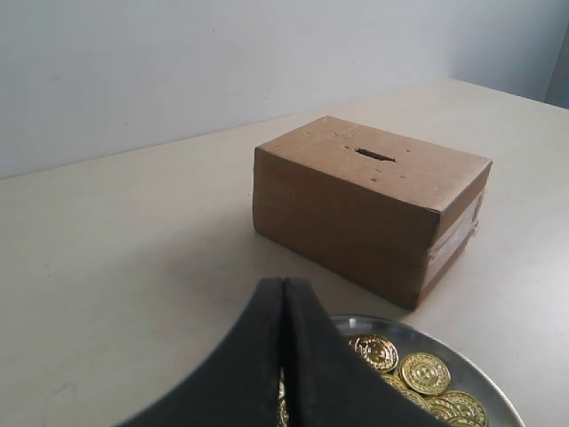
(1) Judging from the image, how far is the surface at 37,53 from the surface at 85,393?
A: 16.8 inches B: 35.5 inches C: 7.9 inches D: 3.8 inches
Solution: A
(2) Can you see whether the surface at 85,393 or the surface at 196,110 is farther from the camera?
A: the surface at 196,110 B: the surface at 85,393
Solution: A
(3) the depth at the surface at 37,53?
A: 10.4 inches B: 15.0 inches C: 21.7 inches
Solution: C
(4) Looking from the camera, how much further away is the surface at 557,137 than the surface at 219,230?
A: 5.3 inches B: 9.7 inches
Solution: B
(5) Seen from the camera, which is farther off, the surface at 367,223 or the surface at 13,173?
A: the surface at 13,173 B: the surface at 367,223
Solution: A
